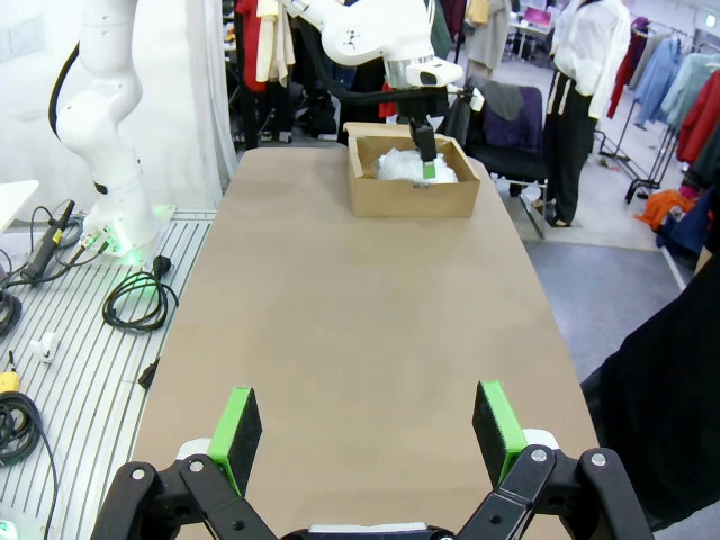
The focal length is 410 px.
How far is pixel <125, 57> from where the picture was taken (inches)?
22.8

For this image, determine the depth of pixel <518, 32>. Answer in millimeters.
4393

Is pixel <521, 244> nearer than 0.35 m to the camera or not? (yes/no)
no

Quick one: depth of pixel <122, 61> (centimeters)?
57.7

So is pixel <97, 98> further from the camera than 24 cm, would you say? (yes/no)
yes

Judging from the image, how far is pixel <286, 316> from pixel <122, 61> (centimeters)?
55.3

